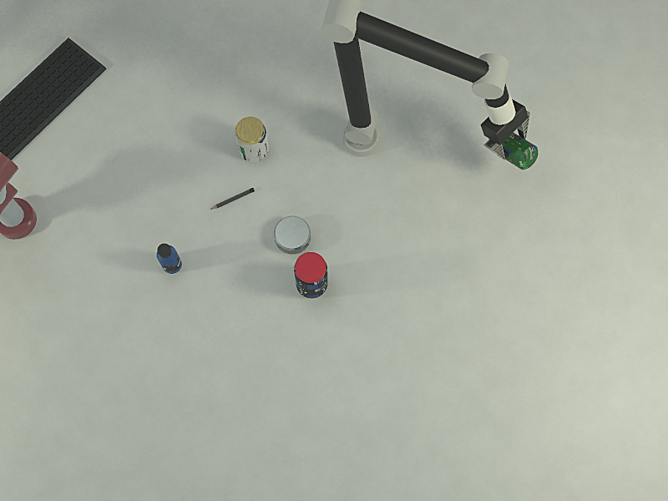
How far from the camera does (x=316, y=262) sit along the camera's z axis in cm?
195.6

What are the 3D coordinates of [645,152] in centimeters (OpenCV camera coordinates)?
(74.9, -23.6, 218.4)

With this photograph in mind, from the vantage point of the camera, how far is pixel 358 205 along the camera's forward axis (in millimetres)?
2140

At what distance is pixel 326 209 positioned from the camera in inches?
84.13

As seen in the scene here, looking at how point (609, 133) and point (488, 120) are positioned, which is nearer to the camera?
point (488, 120)

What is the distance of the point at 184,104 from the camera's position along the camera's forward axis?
2223 mm

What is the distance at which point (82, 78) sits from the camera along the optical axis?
87.66 inches

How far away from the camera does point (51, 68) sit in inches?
88.03

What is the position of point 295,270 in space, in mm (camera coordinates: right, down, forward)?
(-84, 43, 1969)

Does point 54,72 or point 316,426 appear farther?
point 54,72

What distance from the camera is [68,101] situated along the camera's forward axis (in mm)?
2210

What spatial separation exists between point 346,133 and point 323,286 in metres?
0.361

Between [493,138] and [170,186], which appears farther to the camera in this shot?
[170,186]

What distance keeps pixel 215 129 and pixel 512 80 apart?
2.428ft

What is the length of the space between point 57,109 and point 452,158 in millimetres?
966

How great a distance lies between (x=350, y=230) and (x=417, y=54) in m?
0.510

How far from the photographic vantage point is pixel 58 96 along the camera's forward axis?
2.214m
